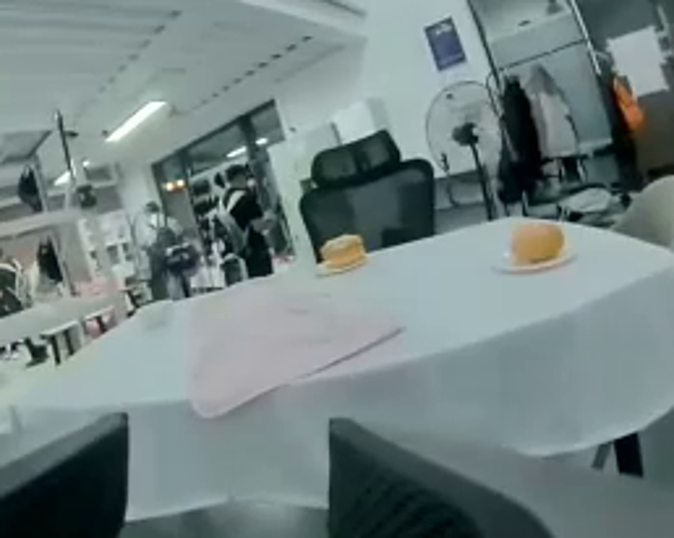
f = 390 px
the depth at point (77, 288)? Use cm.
190

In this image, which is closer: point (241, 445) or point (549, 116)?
point (241, 445)

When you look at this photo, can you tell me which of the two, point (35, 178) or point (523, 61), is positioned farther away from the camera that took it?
point (523, 61)

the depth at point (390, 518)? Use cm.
8

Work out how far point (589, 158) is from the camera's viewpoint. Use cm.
338

